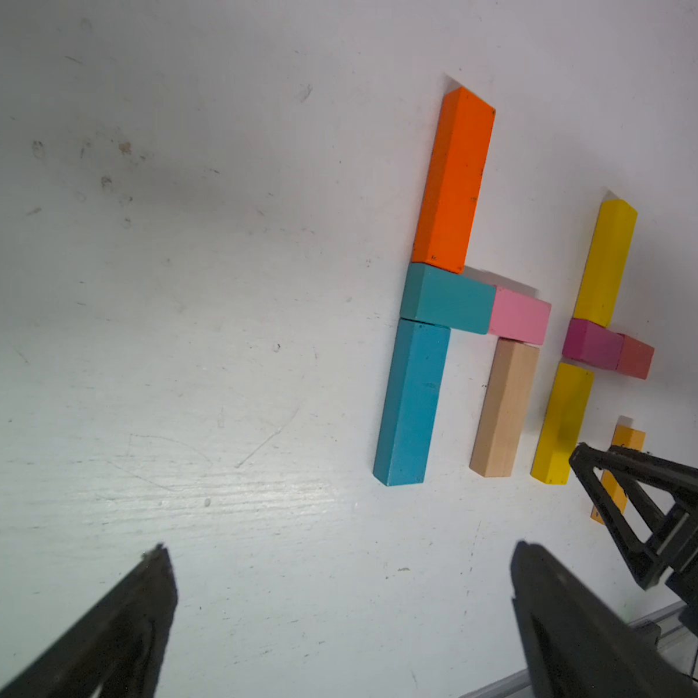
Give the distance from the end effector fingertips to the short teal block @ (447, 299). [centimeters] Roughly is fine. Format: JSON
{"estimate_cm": 16}
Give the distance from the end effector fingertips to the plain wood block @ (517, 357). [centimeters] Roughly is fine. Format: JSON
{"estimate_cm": 21}
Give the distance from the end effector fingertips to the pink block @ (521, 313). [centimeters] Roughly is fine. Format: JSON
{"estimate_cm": 21}
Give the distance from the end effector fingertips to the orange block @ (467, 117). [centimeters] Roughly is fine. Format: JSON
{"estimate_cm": 21}
